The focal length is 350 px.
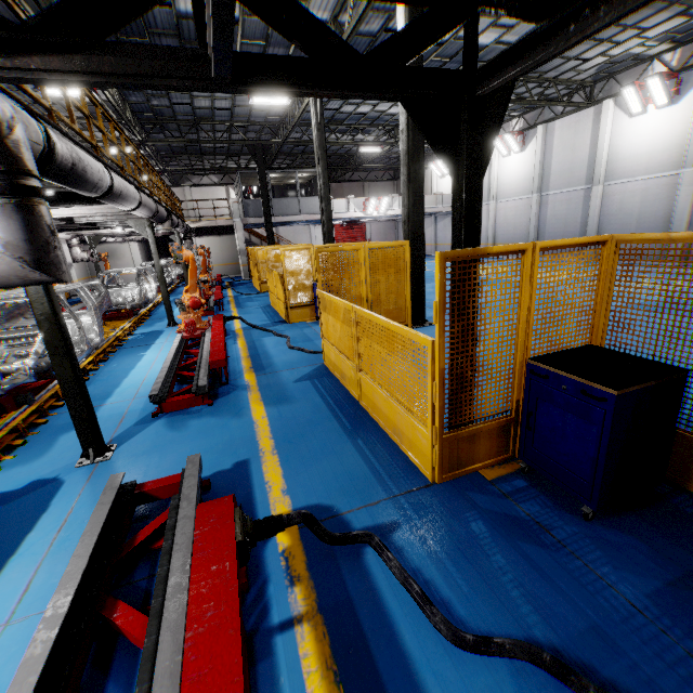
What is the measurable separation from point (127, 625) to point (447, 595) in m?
2.12

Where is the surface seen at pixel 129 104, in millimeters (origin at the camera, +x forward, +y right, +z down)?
(16453, -10309, -11491)

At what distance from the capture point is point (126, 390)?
21.3 feet

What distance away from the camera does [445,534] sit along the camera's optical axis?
2.89 metres

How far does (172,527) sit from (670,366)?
422 centimetres

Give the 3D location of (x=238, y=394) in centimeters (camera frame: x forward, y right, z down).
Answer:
(591, -184, 82)

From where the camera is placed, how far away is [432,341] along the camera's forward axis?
10.0ft

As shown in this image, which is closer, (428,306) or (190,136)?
(428,306)

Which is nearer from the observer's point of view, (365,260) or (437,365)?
(437,365)

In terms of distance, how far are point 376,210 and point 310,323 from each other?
19.9 metres

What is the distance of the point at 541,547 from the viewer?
2709mm

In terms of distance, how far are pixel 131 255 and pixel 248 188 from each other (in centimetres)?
1402

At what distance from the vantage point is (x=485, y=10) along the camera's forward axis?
2557 millimetres

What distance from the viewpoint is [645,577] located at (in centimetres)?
242

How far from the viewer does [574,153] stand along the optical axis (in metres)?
19.7

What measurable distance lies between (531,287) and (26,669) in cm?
430

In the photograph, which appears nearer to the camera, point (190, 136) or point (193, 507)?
point (193, 507)

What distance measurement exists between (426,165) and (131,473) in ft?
114

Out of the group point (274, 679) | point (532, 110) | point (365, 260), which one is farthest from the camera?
point (532, 110)

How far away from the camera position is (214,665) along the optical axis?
62.2 inches

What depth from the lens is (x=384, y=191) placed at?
39094mm

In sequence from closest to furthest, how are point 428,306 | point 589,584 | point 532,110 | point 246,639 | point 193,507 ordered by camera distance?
1. point 246,639
2. point 589,584
3. point 193,507
4. point 428,306
5. point 532,110

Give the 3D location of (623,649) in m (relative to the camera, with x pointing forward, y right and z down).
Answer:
(2.04, 1.62, 1.78)
